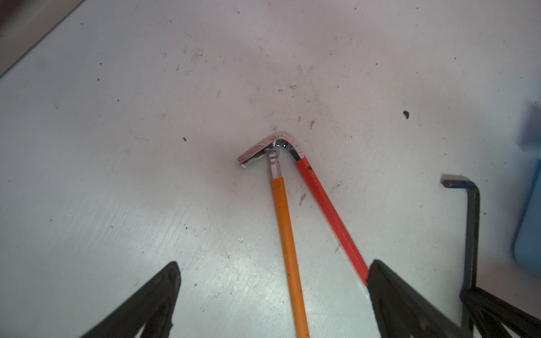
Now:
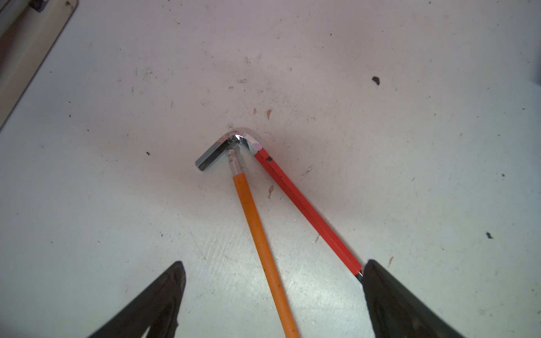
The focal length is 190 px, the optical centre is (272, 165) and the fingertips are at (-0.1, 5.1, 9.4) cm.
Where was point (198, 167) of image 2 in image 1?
[240, 164]
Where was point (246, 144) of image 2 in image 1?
[293, 150]
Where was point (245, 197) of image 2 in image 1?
[281, 201]
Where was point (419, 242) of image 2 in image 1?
[418, 262]
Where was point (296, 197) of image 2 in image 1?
[327, 208]
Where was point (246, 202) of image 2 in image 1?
[282, 206]
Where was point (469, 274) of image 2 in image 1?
[450, 292]
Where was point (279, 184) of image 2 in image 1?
[314, 194]
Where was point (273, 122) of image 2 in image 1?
[314, 132]
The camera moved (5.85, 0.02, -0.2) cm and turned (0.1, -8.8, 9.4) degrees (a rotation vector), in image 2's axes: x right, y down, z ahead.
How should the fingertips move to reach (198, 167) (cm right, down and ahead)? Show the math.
In image 1: (240, 164)
Lens distortion: small
With the camera's turn undone = (240, 164) rotated by (-0.1, 8.8, -9.4) degrees = (270, 167)
Shift in x = 270 - 198 = 72 px
Pixels from centre = 270 - 272 = -2 px
Depth = (focal length × move right - pixels from centre × move ahead) / shift = (190 × 5.85 - (-2) × (-0.2)) / 72 = (1111.5 - 0.4) / 72 = 1111.1 / 72 = 15.4 cm
Right of the camera = (x - centre x) × depth / focal length = (198 - 272) × 15.4 / 190 = -6.0 cm
Down from the camera = (y - centre y) × depth / focal length = (167 - 165) × 15.4 / 190 = 0.2 cm
Offset = (right, down, depth) - fingertips = (-6.0, 0.2, 15.4) - (-0.1, 5.1, 9.4) = (-5.9, -4.9, 6.0) cm
Is that point where the fingertips would close? no
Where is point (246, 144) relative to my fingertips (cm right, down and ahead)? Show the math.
In image 1: (293, 150)
Lens distortion: small
With the camera's turn undone = (293, 150) rotated by (-0.1, 8.8, -9.4) degrees = (320, 144)
Shift in x = 320 - 246 = 74 px
Pixels from centre = 320 - 272 = 48 px
Depth = (focal length × move right - pixels from centre × move ahead) / shift = (190 × 5.85 - 48 × (-0.2)) / 74 = (1111.5 - (-9.6)) / 74 = 1121.1 / 74 = 15.1 cm
Right of the camera = (x - centre x) × depth / focal length = (246 - 272) × 15.1 / 190 = -2.1 cm
Down from the camera = (y - centre y) × depth / focal length = (144 - 165) × 15.1 / 190 = -1.7 cm
Offset = (right, down, depth) - fingertips = (-2.1, -1.7, 15.1) - (-0.1, 5.1, 9.4) = (-2.0, -6.8, 5.7) cm
Is that point where the fingertips would close? no
